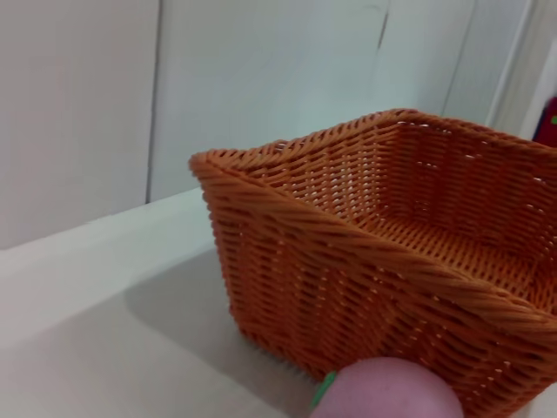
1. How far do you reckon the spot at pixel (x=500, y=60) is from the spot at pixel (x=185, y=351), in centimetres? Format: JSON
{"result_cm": 99.9}
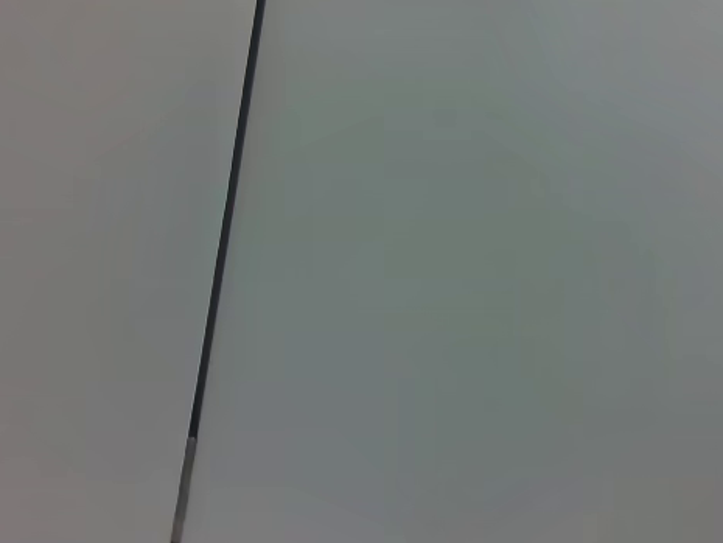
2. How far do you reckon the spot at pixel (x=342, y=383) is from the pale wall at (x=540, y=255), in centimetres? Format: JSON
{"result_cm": 11.4}
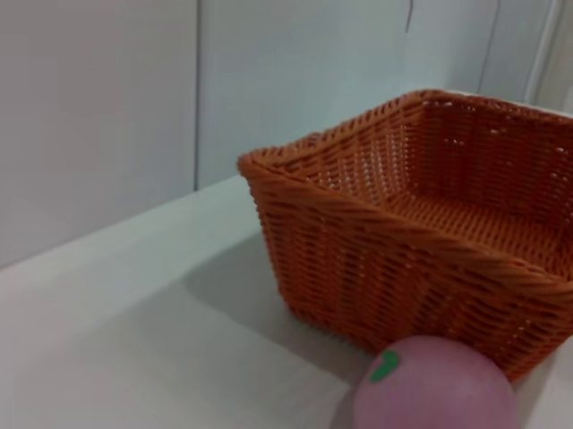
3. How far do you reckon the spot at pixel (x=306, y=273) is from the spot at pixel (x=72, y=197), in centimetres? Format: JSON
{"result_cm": 22.9}
